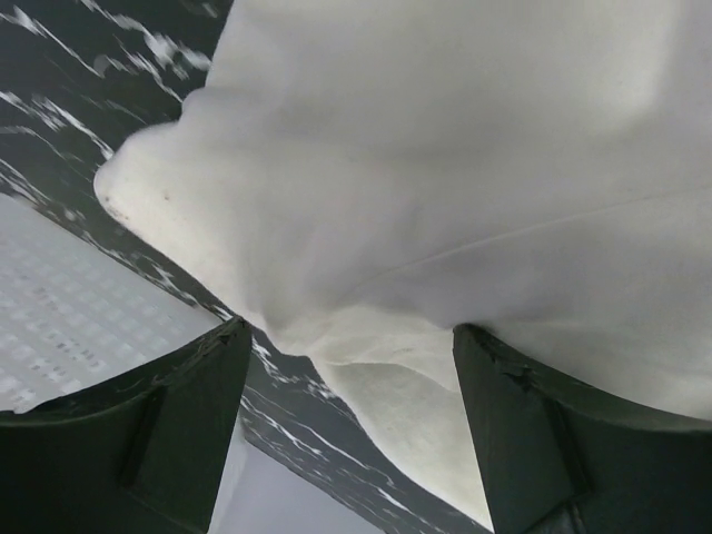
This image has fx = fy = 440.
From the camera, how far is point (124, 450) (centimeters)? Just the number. 7.0
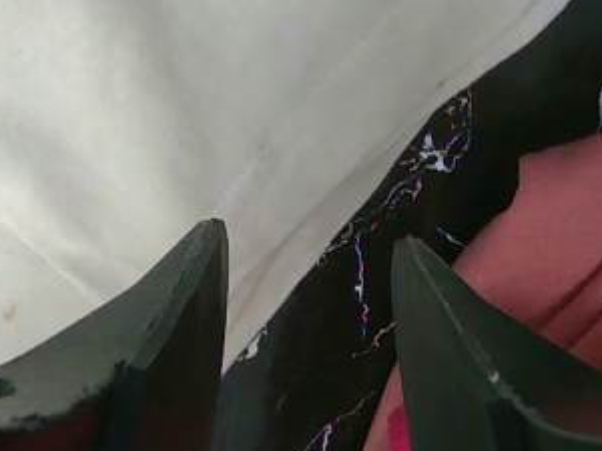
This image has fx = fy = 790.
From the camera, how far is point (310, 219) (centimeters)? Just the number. 19.7
